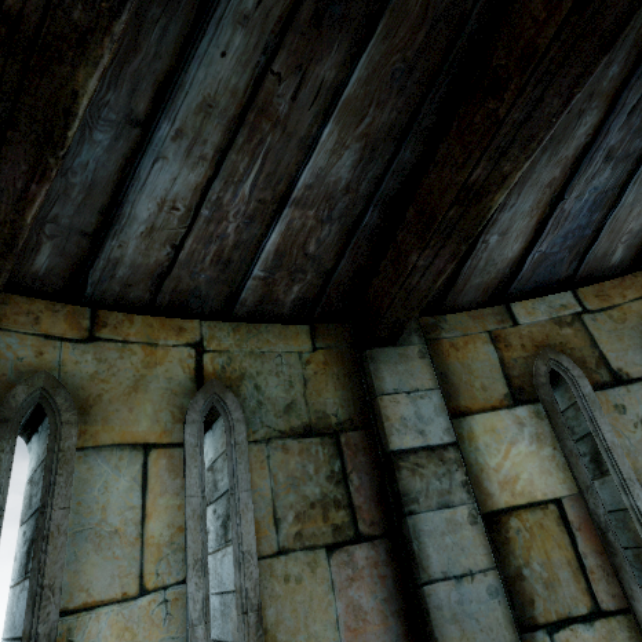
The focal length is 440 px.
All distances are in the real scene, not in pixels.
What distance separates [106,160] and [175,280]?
0.88 m

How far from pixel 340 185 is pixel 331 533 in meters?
1.97

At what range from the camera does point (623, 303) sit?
3.42 m

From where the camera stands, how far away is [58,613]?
1910 mm

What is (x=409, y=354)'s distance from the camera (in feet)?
10.5

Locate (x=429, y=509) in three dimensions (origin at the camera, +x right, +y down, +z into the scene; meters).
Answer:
(0.65, 1.13, 2.71)

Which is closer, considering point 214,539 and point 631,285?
point 214,539

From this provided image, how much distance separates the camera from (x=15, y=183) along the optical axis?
1.45 meters

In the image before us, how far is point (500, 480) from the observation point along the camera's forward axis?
2973 millimetres

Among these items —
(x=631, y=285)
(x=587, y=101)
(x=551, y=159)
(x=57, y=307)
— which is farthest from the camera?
(x=631, y=285)

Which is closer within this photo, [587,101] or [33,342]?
[587,101]

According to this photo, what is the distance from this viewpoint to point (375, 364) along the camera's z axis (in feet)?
10.3

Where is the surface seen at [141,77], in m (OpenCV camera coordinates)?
(-0.62, -0.84, 1.49)

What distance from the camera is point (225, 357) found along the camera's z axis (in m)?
2.93

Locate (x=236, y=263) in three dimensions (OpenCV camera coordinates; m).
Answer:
(-0.48, -0.33, 2.50)

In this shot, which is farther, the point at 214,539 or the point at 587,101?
the point at 214,539

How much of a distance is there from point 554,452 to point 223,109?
2.96 m

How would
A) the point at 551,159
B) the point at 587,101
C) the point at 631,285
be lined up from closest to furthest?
the point at 587,101
the point at 551,159
the point at 631,285

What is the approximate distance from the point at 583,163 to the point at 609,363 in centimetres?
171

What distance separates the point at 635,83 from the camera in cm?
185

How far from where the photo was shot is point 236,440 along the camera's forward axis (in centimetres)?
265

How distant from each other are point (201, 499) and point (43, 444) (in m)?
0.86

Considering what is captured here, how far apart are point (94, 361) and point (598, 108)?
9.35ft
